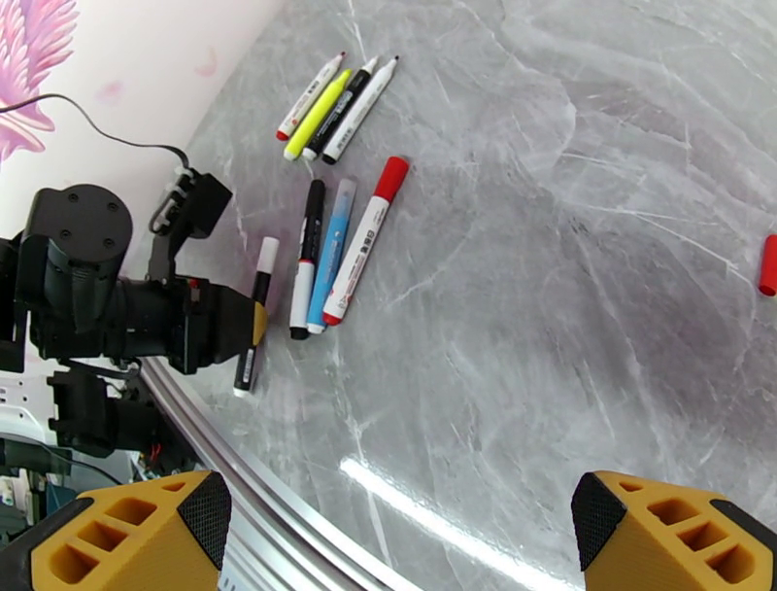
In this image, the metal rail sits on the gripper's left.
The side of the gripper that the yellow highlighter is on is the left.
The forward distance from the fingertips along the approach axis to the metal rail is 13.5 cm.
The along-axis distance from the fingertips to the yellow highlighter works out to 37.9 cm.
